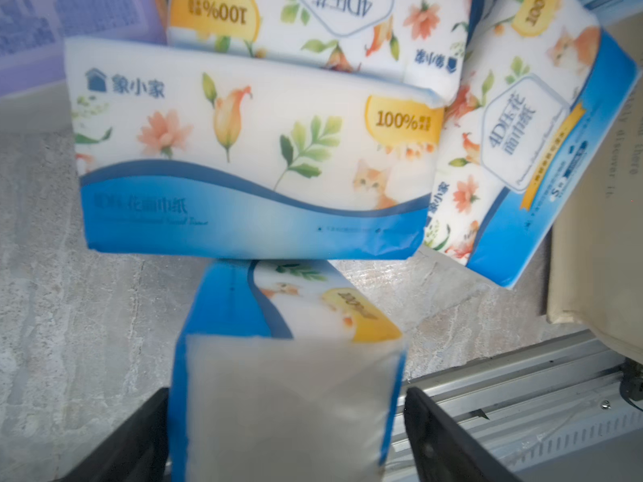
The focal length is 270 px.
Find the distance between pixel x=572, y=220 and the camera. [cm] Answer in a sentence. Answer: Measured from the camera, pixel x=572, y=220 is 24 cm away.
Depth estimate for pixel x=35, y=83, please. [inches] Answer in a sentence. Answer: Along the camera's viewing axis, pixel x=35, y=83 is 4 in out.
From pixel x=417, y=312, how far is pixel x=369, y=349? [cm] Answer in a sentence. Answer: The distance of pixel x=417, y=312 from pixel x=369, y=349 is about 18 cm.
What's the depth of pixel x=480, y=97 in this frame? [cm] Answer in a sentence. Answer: The camera is separated from pixel x=480, y=97 by 14 cm.
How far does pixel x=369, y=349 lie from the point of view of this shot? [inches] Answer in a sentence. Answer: Pixel x=369, y=349 sits 3 in from the camera.
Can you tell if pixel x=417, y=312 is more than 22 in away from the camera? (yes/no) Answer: No
